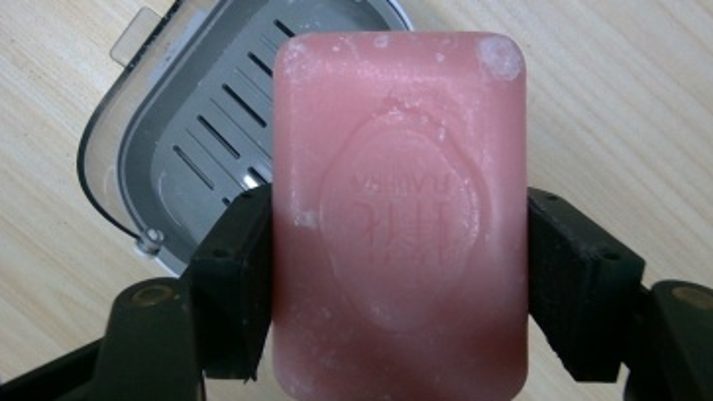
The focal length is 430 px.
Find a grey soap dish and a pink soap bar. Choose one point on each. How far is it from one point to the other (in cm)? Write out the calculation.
Grey soap dish: pixel (175, 148), depth ≈ 17.8 cm
Pink soap bar: pixel (401, 213), depth ≈ 8.2 cm
Gap in the image plane ≈ 8.7 cm
Depth gap = 17.8 − 8.2 = 9.6 cm
Distance = √(gap in the image plane² + depth gap²) = √(8.7² + 9.6²) = 13.0 cm
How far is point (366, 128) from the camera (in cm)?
8.1
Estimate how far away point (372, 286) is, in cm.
8.4
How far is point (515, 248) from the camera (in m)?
0.084
